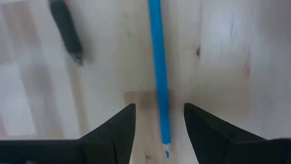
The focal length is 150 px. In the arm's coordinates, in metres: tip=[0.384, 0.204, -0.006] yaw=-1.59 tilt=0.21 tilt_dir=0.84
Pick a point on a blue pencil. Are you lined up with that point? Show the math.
Blue pencil: pixel (157, 59)
Where the gripper would land: (160, 107)
Gap right in the picture ≈ -0.003 m
Gap up in the picture ≈ 0.035 m
Picture right, in the arm's axes = (cos(yaw), sin(yaw)) = (cos(-1.59), sin(-1.59)) = (-0.019, -1.000)
Picture up, in the arm's axes = (-sin(yaw), cos(yaw)) = (1.000, -0.019)
Move = gap right × picture right + gap up × picture up = -0.003 × (-0.019, -1.000) + 0.035 × (1.000, -0.019) = (0.035, 0.002) m
Goal = tip + move = (0.384, 0.204) + (0.035, 0.002) = (0.419, 0.206) m
Length of the move = √(0.035² + 0.002²) = 0.035 m
Lined up (within 0.02 m)? 0.035 ≥ 0.02, so no
